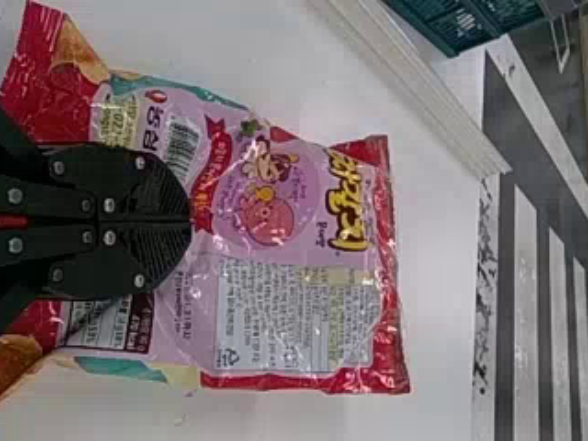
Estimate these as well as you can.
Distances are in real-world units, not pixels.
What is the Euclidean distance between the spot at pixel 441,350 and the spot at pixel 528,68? 4.26 m
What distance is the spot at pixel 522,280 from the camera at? 2.92 m
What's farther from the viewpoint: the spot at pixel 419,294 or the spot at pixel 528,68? the spot at pixel 528,68
